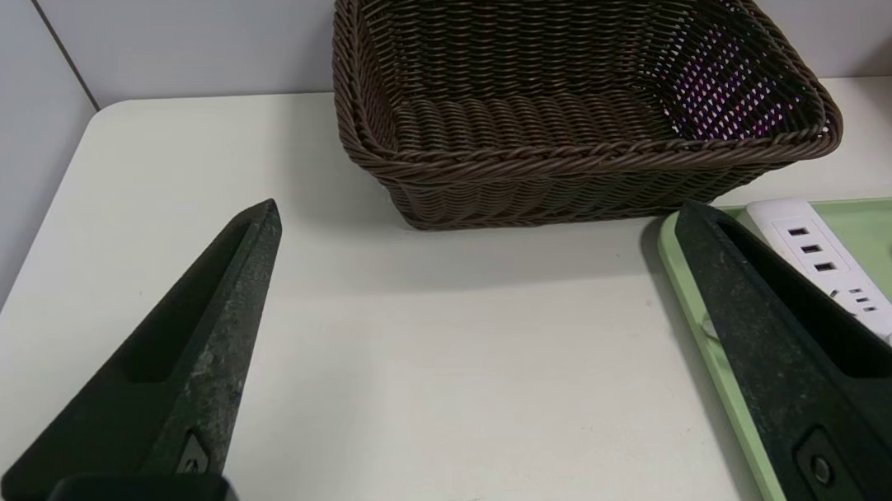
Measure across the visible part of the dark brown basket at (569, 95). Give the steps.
Physical span ≈ 29.7 cm
Edge pixels: (335, 102), (819, 84)
Span in the image = √((819 − 335)² + (102 − 84)²) = 484 px
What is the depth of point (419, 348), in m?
0.321
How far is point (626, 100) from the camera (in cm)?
45.3
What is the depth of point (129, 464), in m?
0.061
